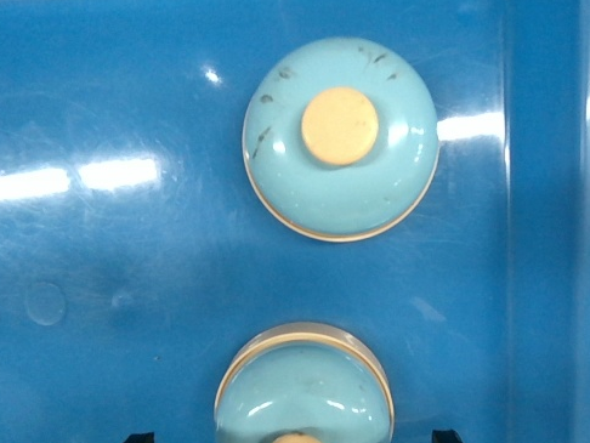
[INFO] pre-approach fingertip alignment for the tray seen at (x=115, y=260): 6.5 centimetres left, 6.2 centimetres up.
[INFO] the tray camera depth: 17.1 centimetres.
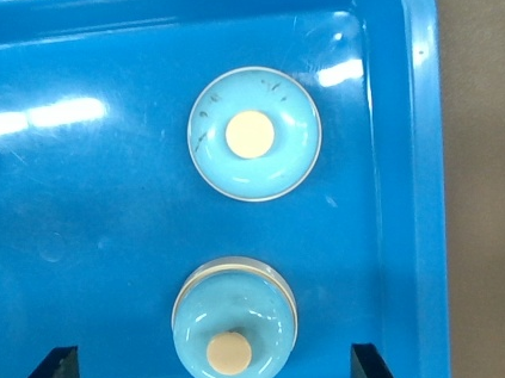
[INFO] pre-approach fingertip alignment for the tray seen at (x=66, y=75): 7.9 centimetres left, 10.7 centimetres up.
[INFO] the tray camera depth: 23.4 centimetres.
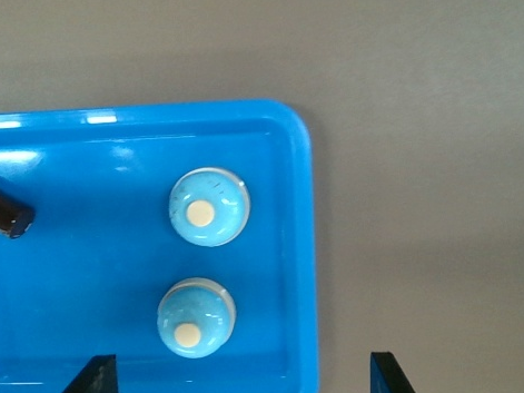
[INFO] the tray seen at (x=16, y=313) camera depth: 37.9 centimetres.
